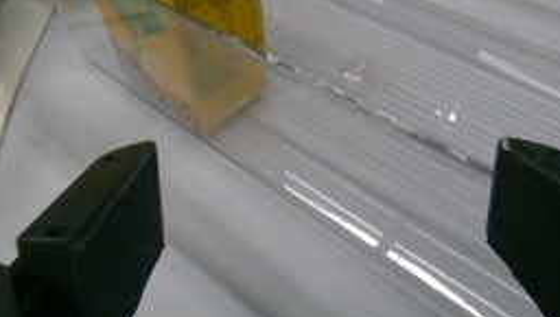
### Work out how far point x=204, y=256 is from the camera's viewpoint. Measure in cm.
Around 18.1 cm.

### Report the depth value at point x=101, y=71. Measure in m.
Around 0.249 m.

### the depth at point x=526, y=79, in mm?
Around 233 mm.

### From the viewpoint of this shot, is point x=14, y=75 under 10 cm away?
No.

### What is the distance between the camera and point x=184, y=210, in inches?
Around 7.6 in.

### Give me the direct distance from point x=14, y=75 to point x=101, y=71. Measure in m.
Around 0.045 m.

